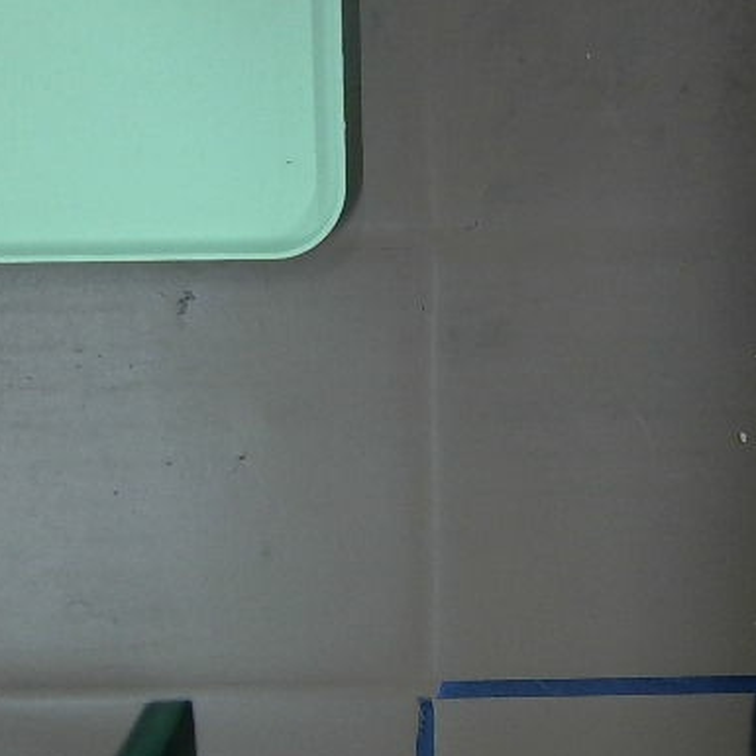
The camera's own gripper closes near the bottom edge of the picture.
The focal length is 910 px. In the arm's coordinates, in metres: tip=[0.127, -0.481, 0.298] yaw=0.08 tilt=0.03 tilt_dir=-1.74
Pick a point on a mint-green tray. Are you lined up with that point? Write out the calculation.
Mint-green tray: pixel (0, 89)
Where the gripper would land: (432, 429)
Offset right in the picture ≈ -0.198 m
Offset up in the picture ≈ 0.166 m
Picture right, in the arm's axes = (cos(yaw), sin(yaw)) = (cos(0.08), sin(0.08)) = (0.997, 0.080)
Picture up, in the arm's axes = (-sin(yaw), cos(yaw)) = (-0.080, 0.997)
Move = offset right · picture right + offset up · picture up = -0.198 · (0.997, 0.080) + 0.166 · (-0.080, 0.997) = (-0.211, 0.150) m
Target = tip + move = (0.127, -0.481) + (-0.211, 0.150) = (-0.084, -0.331) m
Distance to move = √((-0.211)² + 0.150²) = 0.259 m
Lined up (within 0.02 m)? 0.259 ≥ 0.02, so no
